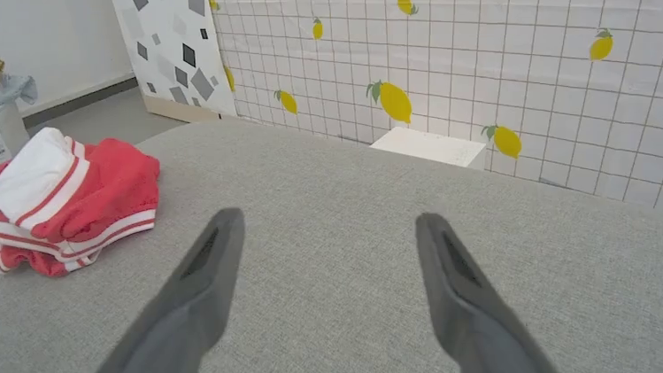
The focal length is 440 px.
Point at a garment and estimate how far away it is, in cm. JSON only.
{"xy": [63, 200], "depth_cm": 33.2}
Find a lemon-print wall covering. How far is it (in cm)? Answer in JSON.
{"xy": [586, 17], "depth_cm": 70.0}
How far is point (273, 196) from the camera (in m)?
0.399
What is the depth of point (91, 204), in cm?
33.2
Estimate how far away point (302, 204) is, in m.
0.382
